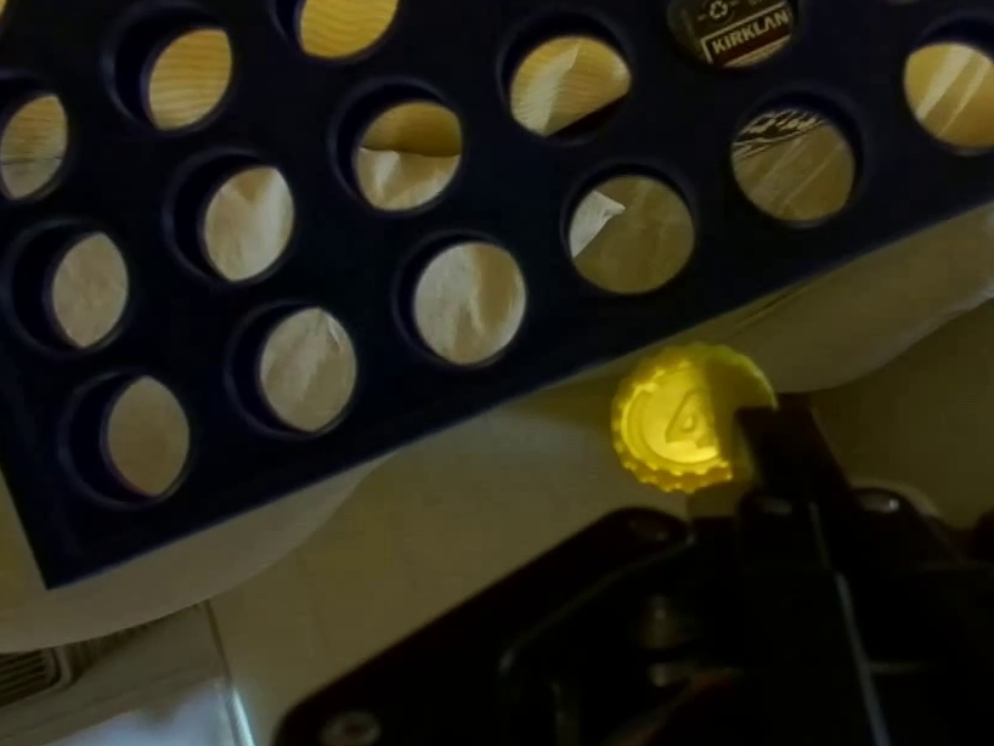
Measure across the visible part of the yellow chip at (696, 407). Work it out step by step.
Physical size ~ 3.1 cm
Endpoints: (658, 488), (726, 346)
Size in pixels = sqrt((726 - 658)**2 + (488 - 346)**2) = 157 px
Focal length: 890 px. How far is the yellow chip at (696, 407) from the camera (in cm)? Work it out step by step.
Depth = focal length * physical size / size in pixels = 890 * 3.1 / 157 = 17.6 cm
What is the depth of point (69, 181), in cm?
17.5
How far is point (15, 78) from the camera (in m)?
0.18
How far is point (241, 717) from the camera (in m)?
1.19
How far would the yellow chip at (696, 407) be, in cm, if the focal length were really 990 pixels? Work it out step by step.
Depth = focal length * physical size / size in pixels = 990 * 3.1 / 157 = 19.5 cm
